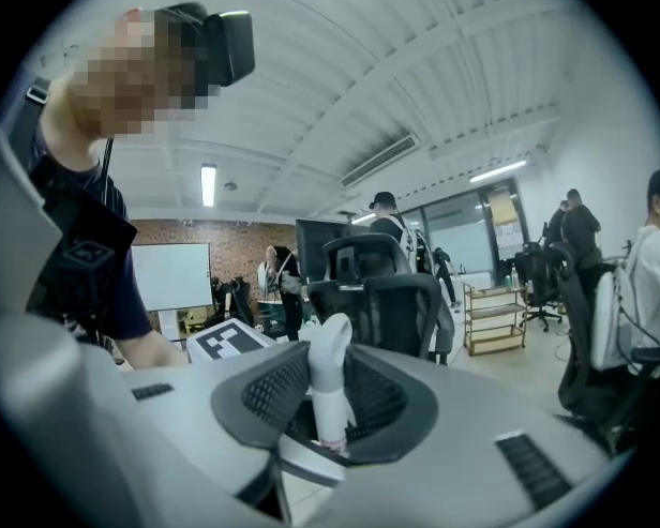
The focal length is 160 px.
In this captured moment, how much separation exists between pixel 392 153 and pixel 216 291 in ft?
11.680

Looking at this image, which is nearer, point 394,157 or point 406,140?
point 406,140

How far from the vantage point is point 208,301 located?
1973 millimetres

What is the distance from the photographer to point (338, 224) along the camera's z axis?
1.929 metres

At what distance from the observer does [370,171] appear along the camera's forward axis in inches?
91.38

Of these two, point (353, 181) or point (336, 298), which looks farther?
point (353, 181)

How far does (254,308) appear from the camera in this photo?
329.8 centimetres

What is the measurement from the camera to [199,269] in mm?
1940

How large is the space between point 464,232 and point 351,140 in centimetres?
361.8

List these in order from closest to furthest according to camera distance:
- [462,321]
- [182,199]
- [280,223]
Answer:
[462,321] < [182,199] < [280,223]

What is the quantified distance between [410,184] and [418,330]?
410.7 centimetres

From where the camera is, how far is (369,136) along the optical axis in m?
1.948

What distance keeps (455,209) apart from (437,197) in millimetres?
584

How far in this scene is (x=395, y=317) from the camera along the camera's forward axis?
1.730 ft

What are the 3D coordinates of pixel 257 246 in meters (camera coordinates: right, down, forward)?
(-1.680, -0.391, 3.551)

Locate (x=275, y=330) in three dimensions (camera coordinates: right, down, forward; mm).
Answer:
(-677, 841, 1906)

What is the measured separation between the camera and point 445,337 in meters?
0.691
